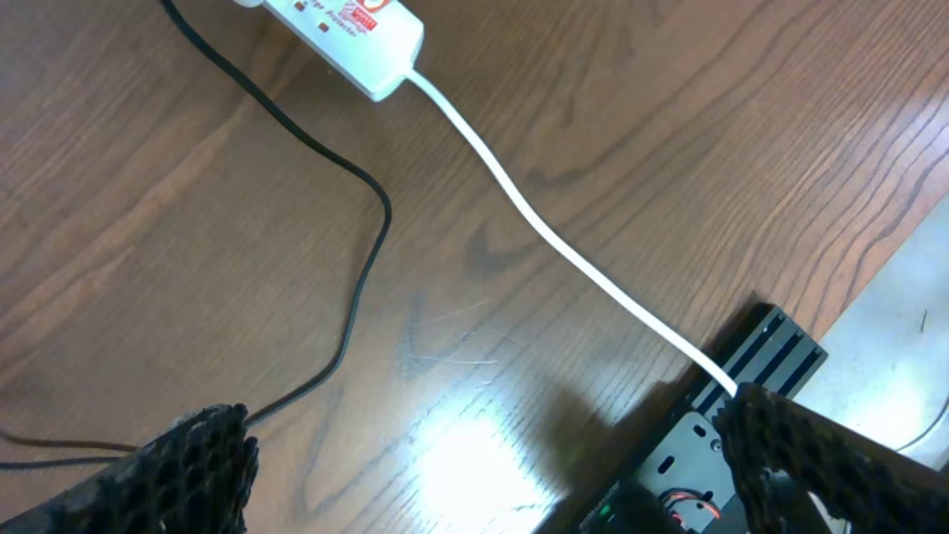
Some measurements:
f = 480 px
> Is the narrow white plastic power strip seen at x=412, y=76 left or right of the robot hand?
Left
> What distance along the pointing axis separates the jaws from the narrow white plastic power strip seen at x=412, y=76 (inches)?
About 12.0 inches
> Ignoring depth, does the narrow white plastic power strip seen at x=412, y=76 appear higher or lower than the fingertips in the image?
Higher
